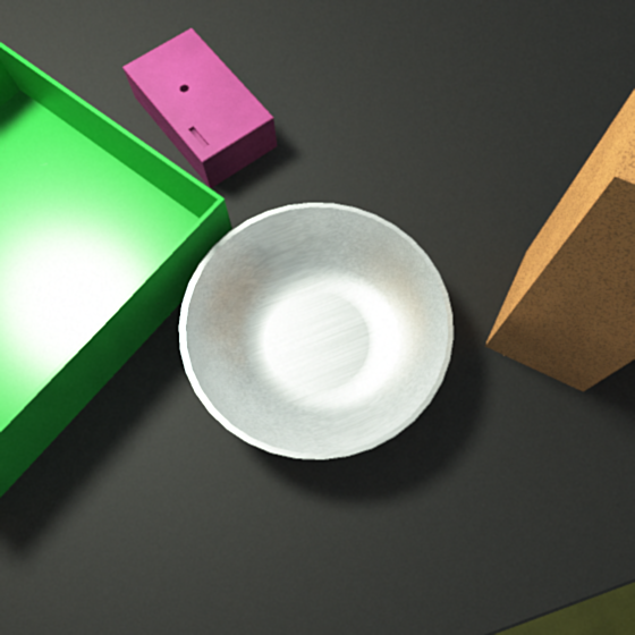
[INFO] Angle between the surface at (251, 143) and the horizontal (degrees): 90
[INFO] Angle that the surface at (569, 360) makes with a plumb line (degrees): 0
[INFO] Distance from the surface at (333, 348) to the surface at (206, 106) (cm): 19.1
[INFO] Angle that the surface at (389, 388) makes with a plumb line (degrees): 53
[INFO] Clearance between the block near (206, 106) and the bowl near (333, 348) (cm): 5.9
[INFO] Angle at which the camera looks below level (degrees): 69
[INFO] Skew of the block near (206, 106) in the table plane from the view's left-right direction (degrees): 52
